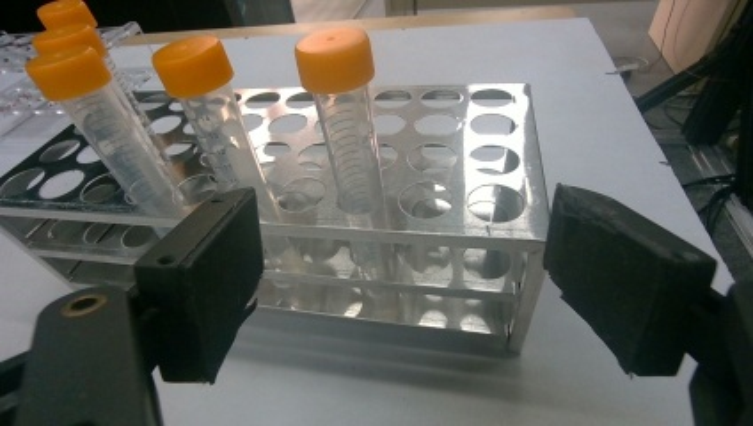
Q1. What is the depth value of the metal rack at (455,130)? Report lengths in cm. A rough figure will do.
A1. 17 cm

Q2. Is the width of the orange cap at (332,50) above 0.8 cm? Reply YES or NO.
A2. YES

